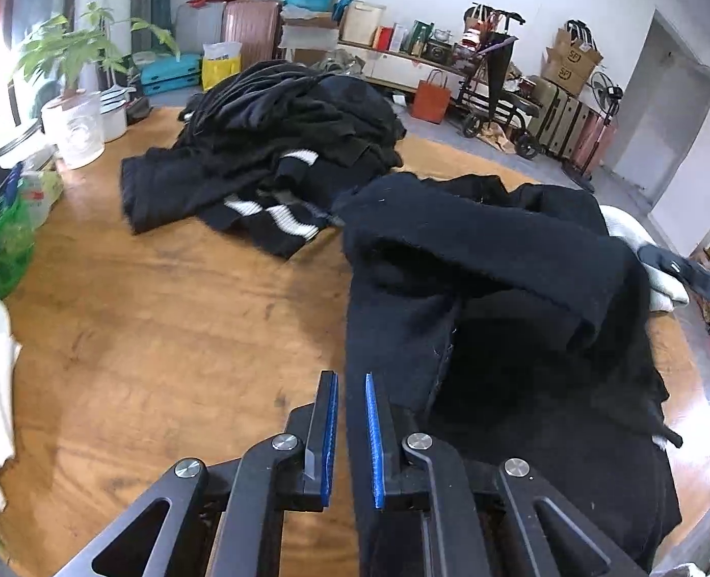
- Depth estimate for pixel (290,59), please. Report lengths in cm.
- 172.1 centimeters
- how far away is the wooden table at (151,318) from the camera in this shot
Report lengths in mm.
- 199 millimeters
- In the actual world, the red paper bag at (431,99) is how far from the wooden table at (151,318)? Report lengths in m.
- 2.153 meters
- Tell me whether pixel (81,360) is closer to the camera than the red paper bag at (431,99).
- Yes
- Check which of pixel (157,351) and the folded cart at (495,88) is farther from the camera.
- The folded cart at (495,88)
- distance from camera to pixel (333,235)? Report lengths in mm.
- 294 millimeters
